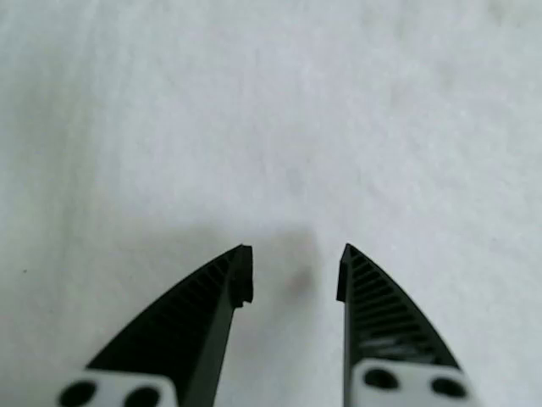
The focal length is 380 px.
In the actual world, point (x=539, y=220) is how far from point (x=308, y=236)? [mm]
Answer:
~81 millimeters
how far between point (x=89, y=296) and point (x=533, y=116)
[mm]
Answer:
~178 millimeters
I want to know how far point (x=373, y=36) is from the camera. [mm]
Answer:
~149 millimeters
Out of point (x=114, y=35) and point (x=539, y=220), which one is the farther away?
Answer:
point (x=114, y=35)
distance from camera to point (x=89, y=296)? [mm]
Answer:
~144 millimeters
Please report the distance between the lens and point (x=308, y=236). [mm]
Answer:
~141 millimeters
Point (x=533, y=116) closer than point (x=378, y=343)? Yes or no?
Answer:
no
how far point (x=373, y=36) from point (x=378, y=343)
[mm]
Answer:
~116 millimeters
